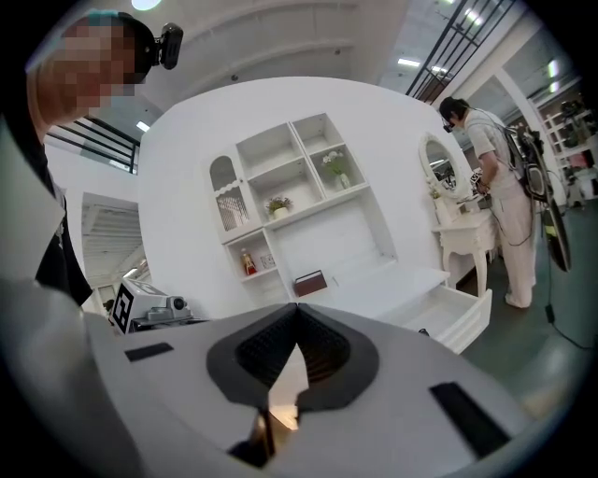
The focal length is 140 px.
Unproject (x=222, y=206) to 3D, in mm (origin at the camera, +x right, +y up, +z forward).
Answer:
(-500, 187, 834)

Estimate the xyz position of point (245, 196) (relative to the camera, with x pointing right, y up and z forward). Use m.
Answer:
(-0.337, 0.241, 0.815)

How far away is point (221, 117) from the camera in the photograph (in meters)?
1.095

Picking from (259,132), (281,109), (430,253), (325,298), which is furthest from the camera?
(281,109)

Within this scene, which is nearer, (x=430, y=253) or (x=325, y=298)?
(x=325, y=298)

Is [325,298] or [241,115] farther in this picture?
[241,115]

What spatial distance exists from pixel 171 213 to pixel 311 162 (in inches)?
55.33

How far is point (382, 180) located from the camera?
1015mm

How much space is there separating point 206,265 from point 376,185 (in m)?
1.559

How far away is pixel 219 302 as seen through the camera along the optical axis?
1057 millimetres

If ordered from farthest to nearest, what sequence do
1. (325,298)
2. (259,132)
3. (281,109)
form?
(281,109) → (259,132) → (325,298)

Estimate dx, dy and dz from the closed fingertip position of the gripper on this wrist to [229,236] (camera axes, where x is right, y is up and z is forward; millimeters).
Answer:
(-430, 47, 709)

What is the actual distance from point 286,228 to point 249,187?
39.2cm

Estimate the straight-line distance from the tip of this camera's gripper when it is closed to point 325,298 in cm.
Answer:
73.7

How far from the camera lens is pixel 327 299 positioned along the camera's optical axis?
0.740 m

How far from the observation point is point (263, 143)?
0.950 metres

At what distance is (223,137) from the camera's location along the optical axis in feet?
3.565

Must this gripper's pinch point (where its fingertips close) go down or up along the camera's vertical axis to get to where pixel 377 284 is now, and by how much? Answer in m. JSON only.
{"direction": "down", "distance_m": 0.201}

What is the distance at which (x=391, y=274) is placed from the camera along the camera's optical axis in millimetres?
685

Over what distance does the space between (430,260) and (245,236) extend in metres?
1.501

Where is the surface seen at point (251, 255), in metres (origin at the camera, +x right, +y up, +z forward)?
(-0.350, -0.142, 0.981)

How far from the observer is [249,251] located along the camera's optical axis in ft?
3.235

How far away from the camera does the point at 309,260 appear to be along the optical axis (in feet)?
3.375

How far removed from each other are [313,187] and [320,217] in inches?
9.17

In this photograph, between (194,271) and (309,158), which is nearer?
(309,158)

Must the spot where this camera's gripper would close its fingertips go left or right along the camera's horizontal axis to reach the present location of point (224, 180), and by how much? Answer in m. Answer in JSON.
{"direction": "left", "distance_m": 0.502}

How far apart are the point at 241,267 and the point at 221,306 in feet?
1.726
